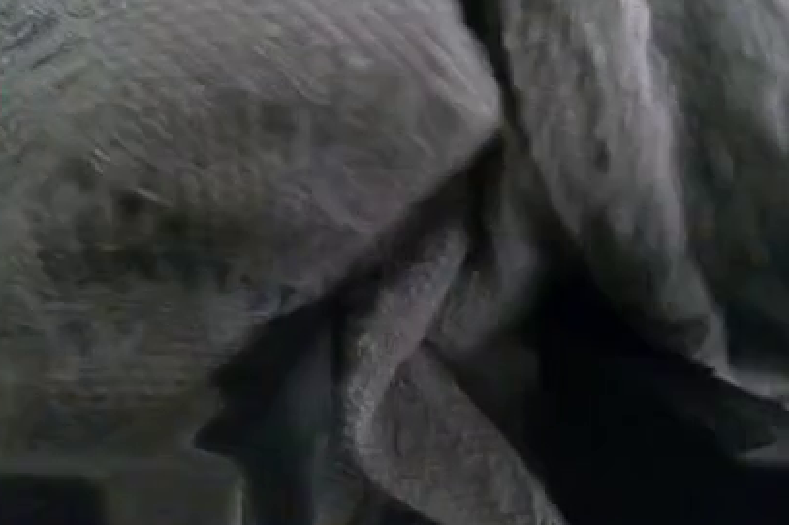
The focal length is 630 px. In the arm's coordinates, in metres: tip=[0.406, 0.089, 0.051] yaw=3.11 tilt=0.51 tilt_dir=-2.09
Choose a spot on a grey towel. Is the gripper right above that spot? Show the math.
Grey towel: pixel (282, 90)
Where the gripper would land: (442, 327)
Offset right in the image ≈ -0.031 m
Offset up in the image ≈ 0.031 m
Image right, in the arm's axes = (cos(yaw), sin(yaw)) = (cos(3.11), sin(3.11)) = (-1.000, 0.032)
Image up, in the arm's axes = (-sin(yaw), cos(yaw)) = (-0.032, -1.000)
Move = offset right × image right + offset up × image up = -0.031 × (-1.000, 0.032) + 0.031 × (-0.032, -1.000) = (0.030, -0.032) m
New position = tip + move = (0.406, 0.089) + (0.030, -0.032) = (0.436, 0.057) m
Distance to move = √(0.030² + (-0.032)²) = 0.044 m
Lined up (within 0.02 m)? 0.044 ≥ 0.02, so no
